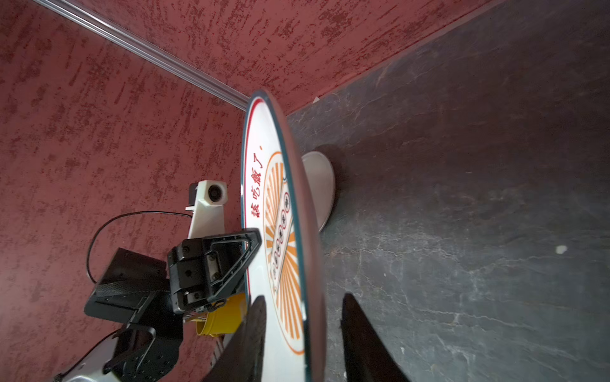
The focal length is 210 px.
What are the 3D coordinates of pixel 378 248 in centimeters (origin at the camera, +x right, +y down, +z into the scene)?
(11.6, 8.8, 32.1)

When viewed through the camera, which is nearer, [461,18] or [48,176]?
[461,18]

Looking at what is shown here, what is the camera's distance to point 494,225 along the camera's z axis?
0.722ft

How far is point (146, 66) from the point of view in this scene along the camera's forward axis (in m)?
0.606

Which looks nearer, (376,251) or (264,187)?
(264,187)

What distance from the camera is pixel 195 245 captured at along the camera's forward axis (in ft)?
0.785

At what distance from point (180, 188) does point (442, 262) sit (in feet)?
2.182

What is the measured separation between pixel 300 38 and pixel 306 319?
0.496m

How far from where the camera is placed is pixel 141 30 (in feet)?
1.781

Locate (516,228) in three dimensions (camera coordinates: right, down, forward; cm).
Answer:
(20.8, 3.9, 20.7)

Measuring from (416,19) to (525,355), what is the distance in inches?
16.59

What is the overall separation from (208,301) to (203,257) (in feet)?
0.142

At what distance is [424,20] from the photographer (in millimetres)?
347

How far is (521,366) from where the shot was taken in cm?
18.2

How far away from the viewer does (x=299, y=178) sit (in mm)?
71

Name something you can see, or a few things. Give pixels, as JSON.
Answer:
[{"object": "pale grey plate", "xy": [318, 185]}]

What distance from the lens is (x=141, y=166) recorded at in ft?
1.956
